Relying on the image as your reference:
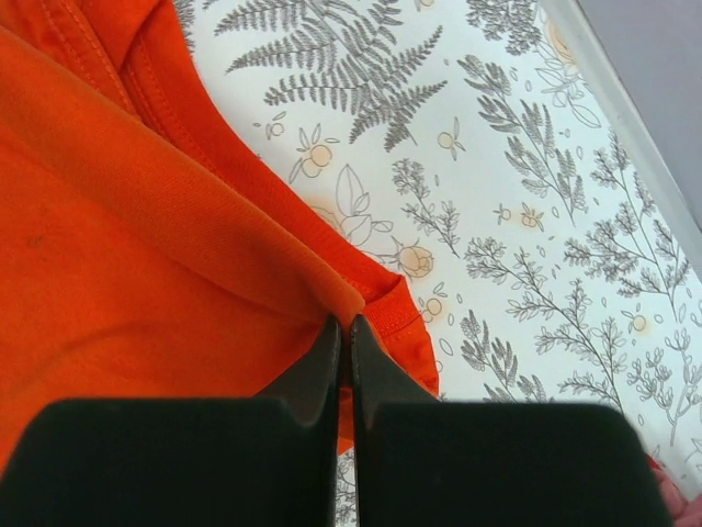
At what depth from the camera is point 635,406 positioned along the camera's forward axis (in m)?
0.255

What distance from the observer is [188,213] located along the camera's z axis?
13.9cm

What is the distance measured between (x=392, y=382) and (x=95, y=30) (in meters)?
0.190

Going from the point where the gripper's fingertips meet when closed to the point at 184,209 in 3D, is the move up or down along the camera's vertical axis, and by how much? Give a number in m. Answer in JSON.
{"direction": "up", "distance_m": 0.038}

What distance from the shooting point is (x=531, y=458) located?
1.21 inches

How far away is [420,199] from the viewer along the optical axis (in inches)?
8.84

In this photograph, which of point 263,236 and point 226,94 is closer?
point 263,236

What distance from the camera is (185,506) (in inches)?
1.15

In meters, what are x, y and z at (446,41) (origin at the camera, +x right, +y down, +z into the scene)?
(0.050, -0.119, 0.224)

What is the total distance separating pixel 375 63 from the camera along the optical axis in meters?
0.217

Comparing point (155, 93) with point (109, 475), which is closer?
point (109, 475)

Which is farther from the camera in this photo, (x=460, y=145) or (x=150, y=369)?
(x=460, y=145)

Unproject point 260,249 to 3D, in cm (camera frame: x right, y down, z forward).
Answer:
(-3.0, -0.6, 14.3)

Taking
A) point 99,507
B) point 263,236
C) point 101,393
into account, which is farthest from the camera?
point 101,393

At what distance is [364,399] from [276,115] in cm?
16.8

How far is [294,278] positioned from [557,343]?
6.79 inches

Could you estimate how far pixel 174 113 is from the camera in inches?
7.45

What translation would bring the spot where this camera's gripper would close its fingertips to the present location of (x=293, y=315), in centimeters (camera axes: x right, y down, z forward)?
(-2.0, -0.2, 0.9)

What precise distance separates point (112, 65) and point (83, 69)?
0.011 meters

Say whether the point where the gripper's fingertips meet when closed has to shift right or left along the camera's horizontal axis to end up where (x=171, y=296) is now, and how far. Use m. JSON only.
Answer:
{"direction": "left", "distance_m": 0.068}

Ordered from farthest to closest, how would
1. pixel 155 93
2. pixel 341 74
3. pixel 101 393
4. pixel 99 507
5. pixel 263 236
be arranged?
pixel 341 74
pixel 155 93
pixel 101 393
pixel 263 236
pixel 99 507

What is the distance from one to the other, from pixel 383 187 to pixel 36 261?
0.153 meters

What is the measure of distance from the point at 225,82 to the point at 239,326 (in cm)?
11.8

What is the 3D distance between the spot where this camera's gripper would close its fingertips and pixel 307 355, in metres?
0.046

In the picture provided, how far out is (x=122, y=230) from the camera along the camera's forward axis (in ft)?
0.541

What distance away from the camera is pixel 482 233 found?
232 mm

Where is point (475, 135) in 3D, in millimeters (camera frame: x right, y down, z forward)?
(66, -71, 229)
